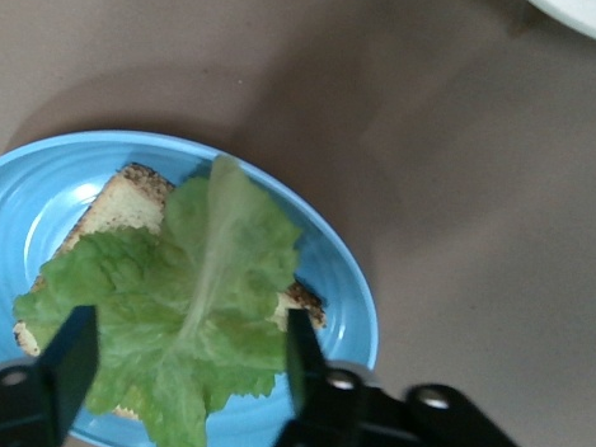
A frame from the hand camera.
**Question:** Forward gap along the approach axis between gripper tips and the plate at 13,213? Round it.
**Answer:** 5 centimetres

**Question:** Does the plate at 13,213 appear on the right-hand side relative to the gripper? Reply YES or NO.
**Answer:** NO

